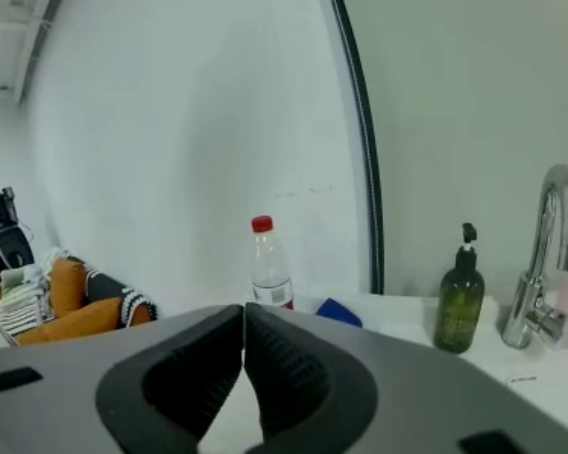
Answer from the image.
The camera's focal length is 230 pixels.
The distance between the lens and point [187, 73] is 473 millimeters.
From the lens, point [386, 47] is about 418 millimeters away.
The range from the camera to point [381, 166] is 511 millimeters.
Point [272, 59] lies at roughly 378 millimeters from the camera.
Seen from the camera, of point [242, 15] and point [378, 56] the further one is point [378, 56].
Along the camera's viewing axis, point [295, 207] is 452 millimeters out.
